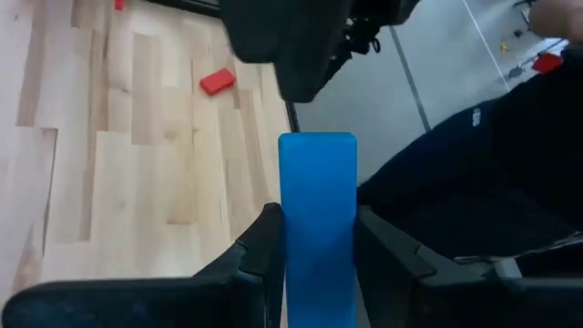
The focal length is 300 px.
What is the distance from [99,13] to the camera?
0.490 m

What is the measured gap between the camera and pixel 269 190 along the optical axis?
1.658ft

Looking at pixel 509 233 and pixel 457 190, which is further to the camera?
pixel 457 190

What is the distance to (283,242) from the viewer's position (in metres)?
0.077

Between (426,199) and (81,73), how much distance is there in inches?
25.99

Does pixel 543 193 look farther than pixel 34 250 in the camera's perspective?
Yes

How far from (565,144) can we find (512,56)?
3514 millimetres

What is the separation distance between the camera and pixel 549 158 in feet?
1.488

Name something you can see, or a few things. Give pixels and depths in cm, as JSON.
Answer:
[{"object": "blue block", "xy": [316, 219], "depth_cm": 9.5}]

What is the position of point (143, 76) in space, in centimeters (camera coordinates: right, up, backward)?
(-24.7, 14.8, -48.1)

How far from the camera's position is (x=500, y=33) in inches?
126.96

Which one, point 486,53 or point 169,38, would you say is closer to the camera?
point 169,38

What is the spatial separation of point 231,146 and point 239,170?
46 millimetres

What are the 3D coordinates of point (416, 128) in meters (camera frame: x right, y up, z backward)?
(0.910, 0.288, -2.183)

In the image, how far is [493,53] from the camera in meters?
3.077

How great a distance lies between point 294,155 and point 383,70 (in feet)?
8.009

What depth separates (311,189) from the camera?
0.094m

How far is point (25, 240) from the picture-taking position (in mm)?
335
